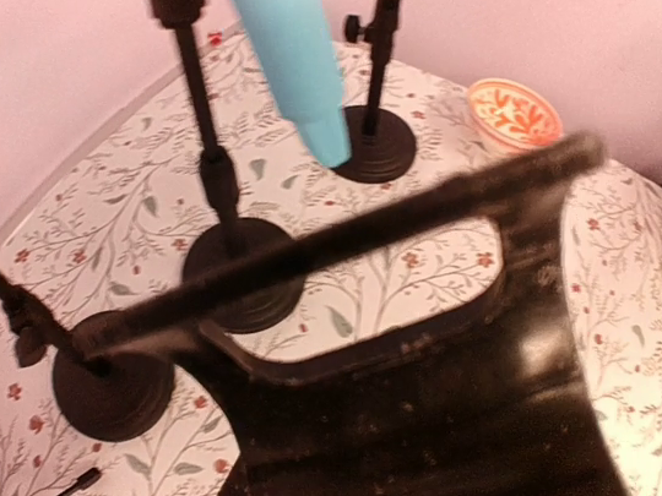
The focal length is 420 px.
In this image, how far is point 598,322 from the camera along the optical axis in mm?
353

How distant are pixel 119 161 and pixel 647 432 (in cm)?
62.4

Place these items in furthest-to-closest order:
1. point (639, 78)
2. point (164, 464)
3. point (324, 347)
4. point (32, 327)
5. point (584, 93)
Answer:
point (584, 93), point (639, 78), point (324, 347), point (164, 464), point (32, 327)

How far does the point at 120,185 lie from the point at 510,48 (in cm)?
52.7

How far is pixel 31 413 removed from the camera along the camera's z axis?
27.7 centimetres

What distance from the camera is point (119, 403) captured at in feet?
0.92

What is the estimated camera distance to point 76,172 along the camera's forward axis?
0.42 metres

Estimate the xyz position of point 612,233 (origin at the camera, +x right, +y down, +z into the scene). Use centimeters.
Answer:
(32.9, -1.7, 41.4)

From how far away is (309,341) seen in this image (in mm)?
334

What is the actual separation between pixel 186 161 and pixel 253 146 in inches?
2.95

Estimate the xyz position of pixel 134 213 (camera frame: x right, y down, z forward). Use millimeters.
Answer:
(-199, -35, 391)

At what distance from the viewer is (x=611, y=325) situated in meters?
0.35

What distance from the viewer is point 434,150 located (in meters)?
0.46

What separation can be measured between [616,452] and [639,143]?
436mm

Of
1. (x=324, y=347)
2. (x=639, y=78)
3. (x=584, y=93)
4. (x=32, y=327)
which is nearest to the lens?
(x=32, y=327)

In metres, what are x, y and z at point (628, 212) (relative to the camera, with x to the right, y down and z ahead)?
(0.373, -0.044, 0.434)

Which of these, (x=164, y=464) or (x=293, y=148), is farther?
(x=293, y=148)

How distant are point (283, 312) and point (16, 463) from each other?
10.86 inches

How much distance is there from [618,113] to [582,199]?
169 mm

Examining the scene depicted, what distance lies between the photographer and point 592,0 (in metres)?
0.38

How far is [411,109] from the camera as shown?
49.7 cm

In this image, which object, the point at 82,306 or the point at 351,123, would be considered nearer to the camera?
the point at 82,306

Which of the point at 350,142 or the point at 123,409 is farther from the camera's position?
the point at 350,142
